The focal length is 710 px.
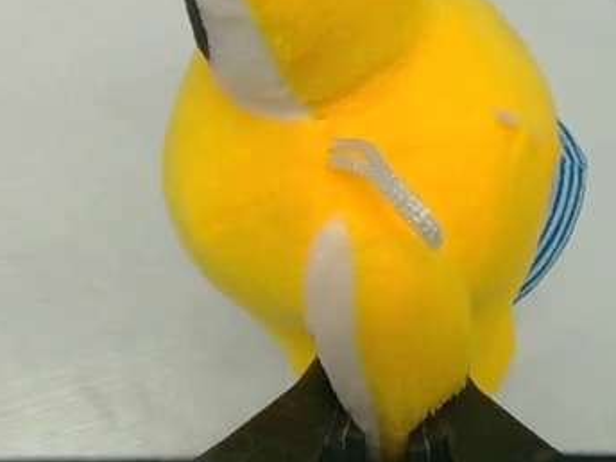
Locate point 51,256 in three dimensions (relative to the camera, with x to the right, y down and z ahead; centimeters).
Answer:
(-12.8, 1.3, 37.0)

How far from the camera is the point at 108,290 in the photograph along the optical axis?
369mm

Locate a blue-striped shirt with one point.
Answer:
(561, 213)

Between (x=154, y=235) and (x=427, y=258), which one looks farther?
(x=154, y=235)

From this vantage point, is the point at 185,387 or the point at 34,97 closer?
the point at 185,387

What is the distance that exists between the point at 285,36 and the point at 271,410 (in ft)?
0.173

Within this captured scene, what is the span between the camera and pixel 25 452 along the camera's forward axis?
13.33 inches

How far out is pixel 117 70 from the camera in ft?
1.341

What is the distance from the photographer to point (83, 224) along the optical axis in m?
0.378

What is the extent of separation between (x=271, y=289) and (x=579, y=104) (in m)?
0.407

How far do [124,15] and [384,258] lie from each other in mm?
366

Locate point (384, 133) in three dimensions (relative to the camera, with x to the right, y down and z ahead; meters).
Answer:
(0.012, -0.015, 0.108)

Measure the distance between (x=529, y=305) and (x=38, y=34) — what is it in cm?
31.7

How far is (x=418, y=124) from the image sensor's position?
109mm

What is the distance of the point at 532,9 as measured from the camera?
0.483 meters

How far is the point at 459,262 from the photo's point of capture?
0.104m

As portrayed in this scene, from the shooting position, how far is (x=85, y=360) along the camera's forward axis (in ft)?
1.168
